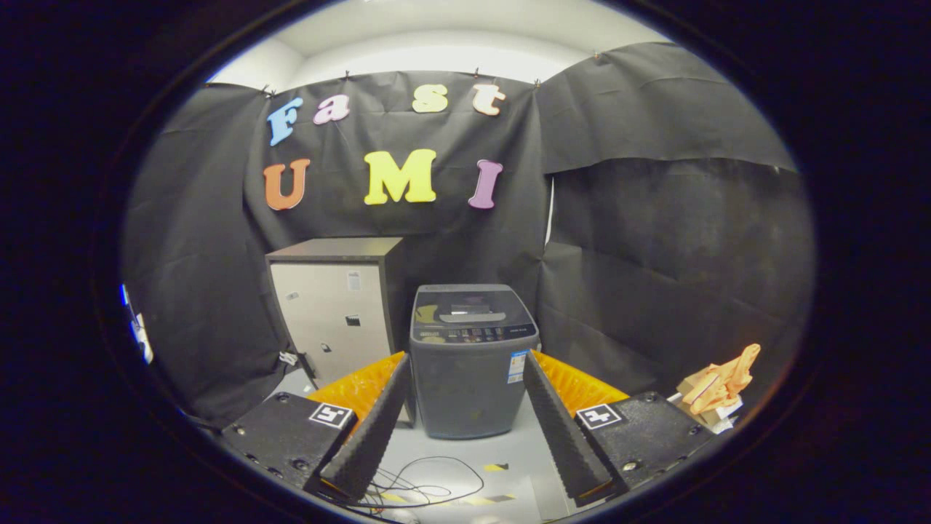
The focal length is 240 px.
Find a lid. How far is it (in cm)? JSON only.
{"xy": [467, 314], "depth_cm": 84.3}
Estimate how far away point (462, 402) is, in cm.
77.0
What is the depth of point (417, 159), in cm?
103.1
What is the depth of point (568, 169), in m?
1.012
